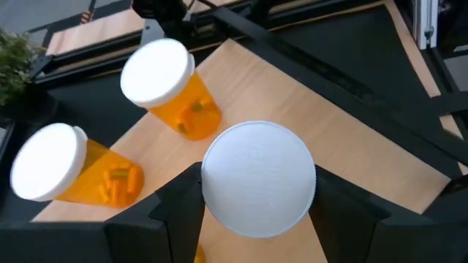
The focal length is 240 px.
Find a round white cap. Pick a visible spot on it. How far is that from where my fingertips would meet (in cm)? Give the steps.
Where the fingertips would meet: pixel (257, 175), depth ≈ 11.0 cm
Round white cap: pixel (49, 161), depth ≈ 13.0 cm
Forward = object depth − fingertip depth = 13.0 − 11.0 = 2.0 cm
Right of the fingertips ≈ -11.4 cm
Down from the fingertips ≈ -0.4 cm
Total distance = √(forward² + right² + down²) = √(2.0² + (-11.4)² + (-0.4)²) = 11.6 cm
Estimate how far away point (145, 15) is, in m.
0.39
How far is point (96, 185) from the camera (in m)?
0.15
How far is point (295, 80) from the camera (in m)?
0.18
